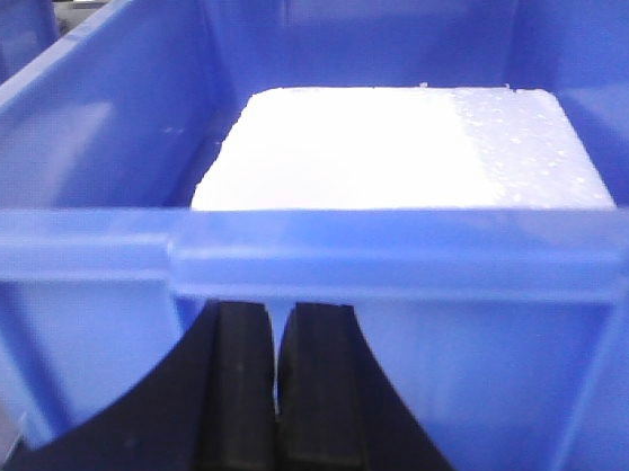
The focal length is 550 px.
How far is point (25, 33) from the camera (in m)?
0.52
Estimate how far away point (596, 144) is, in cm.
37.0
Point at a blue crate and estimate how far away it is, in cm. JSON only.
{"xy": [388, 256], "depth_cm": 14.8}
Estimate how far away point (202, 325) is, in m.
0.10
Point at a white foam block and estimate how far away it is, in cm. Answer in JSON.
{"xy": [400, 149], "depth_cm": 38.4}
